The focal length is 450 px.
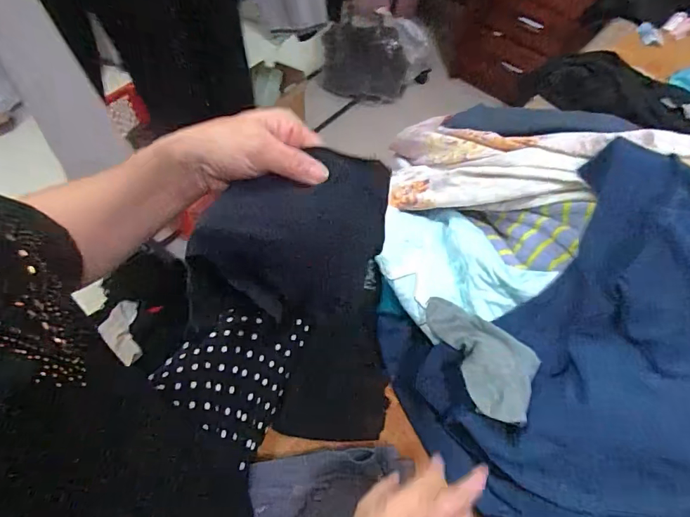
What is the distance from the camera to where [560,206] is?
57.8cm

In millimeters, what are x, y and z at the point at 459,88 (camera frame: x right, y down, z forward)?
(391, -584, 1539)

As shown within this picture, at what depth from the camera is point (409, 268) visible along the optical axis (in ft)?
2.133

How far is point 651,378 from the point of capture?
1.615 ft

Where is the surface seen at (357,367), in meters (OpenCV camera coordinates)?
(0.018, 0.160, 0.661)

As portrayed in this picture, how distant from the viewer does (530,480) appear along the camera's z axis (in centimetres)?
53.4

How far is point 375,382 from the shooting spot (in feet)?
2.154

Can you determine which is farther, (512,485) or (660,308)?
(512,485)

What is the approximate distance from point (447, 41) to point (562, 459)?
157.4 cm

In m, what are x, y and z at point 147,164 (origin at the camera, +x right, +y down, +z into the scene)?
(-0.162, -0.078, 0.369)

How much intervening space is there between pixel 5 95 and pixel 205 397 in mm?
540

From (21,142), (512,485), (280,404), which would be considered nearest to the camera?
(512,485)

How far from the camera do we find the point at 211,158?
351mm

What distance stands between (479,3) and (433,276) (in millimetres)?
1241

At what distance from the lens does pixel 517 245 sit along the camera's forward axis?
2.096ft

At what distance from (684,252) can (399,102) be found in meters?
1.248

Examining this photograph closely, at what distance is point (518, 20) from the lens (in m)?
1.450

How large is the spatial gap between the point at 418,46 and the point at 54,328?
1.490 meters

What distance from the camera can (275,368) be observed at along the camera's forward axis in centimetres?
61.5

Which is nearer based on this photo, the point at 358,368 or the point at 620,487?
the point at 620,487

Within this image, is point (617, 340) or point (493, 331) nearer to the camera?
point (617, 340)

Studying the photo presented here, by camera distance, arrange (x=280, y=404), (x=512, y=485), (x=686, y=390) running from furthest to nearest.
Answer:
1. (x=280, y=404)
2. (x=512, y=485)
3. (x=686, y=390)

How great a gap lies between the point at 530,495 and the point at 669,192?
380 mm
